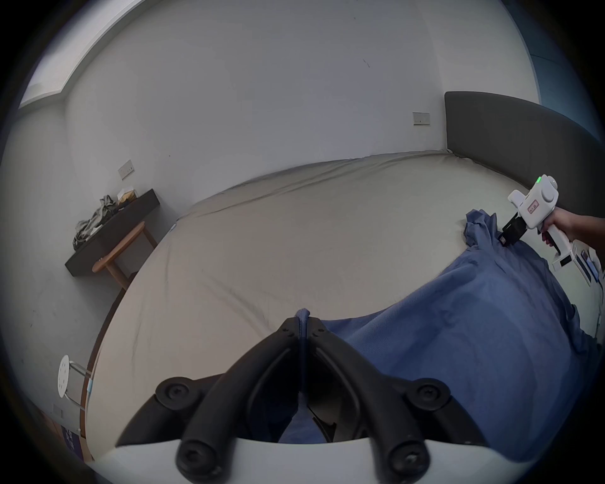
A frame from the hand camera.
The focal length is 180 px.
how far between the spot at (x=382, y=172) and the spot at (x=258, y=256)
In m, please. Return JSON.
Answer:
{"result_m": 0.696}
Find the depth of the spot at (x=322, y=185). In m, please. Return JSON.
Answer:
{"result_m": 0.755}
quick q: the spot at (x=345, y=205) under 0.2 metres from the cam? Return JSON.
Answer:
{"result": false}
